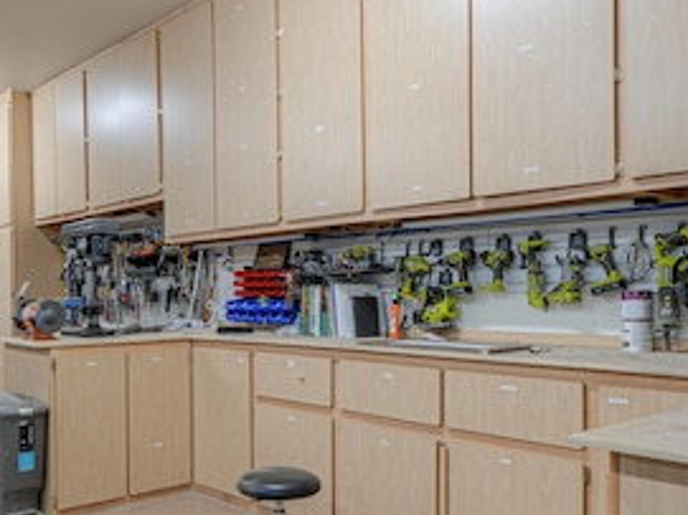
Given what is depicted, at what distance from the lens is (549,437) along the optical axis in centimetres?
279

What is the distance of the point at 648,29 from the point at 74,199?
446 centimetres

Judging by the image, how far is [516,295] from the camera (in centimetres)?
365

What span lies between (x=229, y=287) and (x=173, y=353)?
2.89 feet

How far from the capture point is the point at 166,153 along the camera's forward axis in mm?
4927

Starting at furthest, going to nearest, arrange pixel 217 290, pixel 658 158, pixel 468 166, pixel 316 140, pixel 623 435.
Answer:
pixel 217 290, pixel 316 140, pixel 468 166, pixel 658 158, pixel 623 435

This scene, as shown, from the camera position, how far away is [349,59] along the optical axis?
12.6 feet

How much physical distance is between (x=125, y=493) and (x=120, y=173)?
242 cm

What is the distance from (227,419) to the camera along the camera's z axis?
4.16 meters

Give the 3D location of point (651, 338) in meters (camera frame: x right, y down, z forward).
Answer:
(1.21, 0.34, 3.13)

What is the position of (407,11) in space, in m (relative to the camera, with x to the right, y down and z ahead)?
(0.27, -1.15, 3.58)

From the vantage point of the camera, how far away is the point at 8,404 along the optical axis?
3.78 metres

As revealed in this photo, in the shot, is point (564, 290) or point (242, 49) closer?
point (564, 290)

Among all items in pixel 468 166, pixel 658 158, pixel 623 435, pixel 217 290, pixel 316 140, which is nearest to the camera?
pixel 623 435

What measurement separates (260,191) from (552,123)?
1783 millimetres

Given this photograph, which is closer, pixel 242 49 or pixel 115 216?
pixel 242 49

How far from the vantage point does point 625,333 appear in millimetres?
3159

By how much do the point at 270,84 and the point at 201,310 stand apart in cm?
186

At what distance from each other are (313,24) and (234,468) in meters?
2.51

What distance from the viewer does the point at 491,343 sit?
357 cm

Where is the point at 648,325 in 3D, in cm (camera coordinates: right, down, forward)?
(120, 29, 313)

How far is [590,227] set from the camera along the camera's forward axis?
3.41 metres
